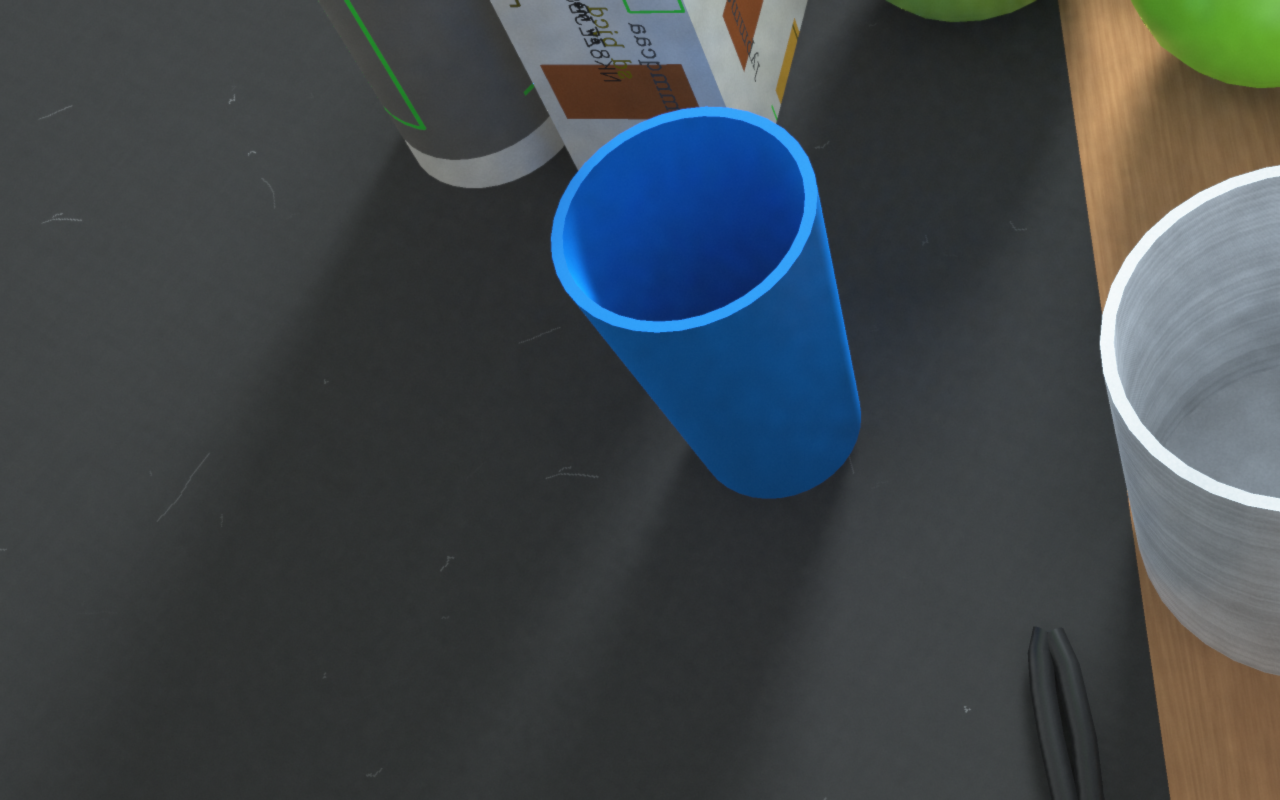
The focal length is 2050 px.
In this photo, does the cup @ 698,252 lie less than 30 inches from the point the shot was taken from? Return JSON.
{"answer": true}

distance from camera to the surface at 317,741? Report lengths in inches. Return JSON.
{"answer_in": 22.5}

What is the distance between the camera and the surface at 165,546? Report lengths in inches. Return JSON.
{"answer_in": 24.5}

